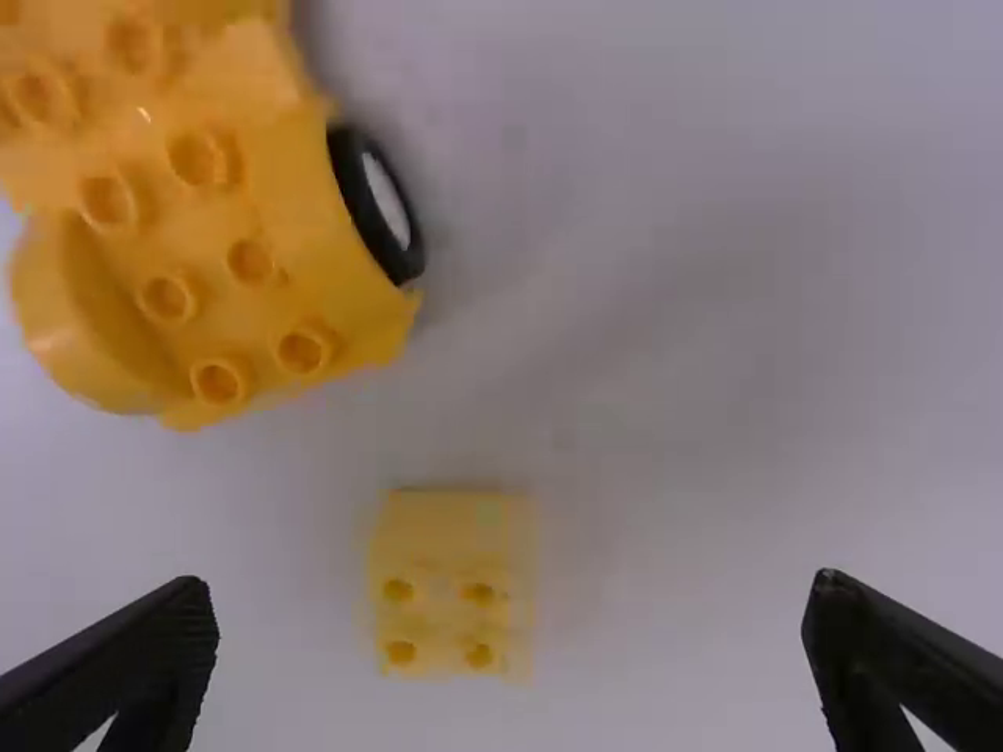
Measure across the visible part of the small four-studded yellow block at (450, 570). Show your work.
Physical size ≈ 3.7 cm
Endpoints: (449, 673), (452, 490)
Apparent size = √((452 - 449)² + (673 - 490)²) = 183 px
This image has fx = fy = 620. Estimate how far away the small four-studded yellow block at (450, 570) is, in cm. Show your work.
Depth = focal length · physical size / apparent size = 620 · 3.7 / 183 = 12.5 cm
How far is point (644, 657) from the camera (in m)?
0.151
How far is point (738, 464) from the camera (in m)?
0.127
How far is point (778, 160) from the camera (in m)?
0.102
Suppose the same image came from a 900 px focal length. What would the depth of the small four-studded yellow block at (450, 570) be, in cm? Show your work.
Depth = focal length · physical size / apparent size = 900 · 3.7 / 183 = 18.2 cm
